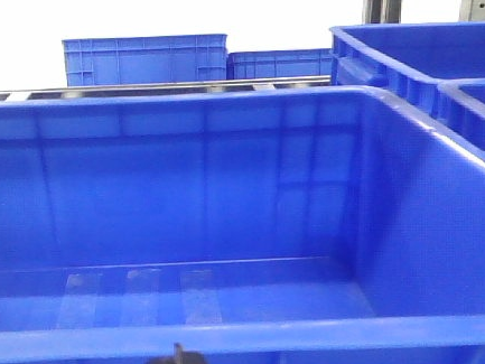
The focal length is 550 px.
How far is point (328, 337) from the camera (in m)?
0.168
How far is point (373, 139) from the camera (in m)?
0.421
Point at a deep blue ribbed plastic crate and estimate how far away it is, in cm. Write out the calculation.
Pixel: (184, 57)
Edges: (65, 63), (226, 57)
Span in pixels = √((226 − 65)² + (63 − 57)²) = 161 px
Physical span ≈ 35.4 cm
Distance = focal length × physical span ÷ span in pixels = 550 × 35.4 ÷ 161 = 120.9 cm
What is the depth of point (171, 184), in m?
0.461
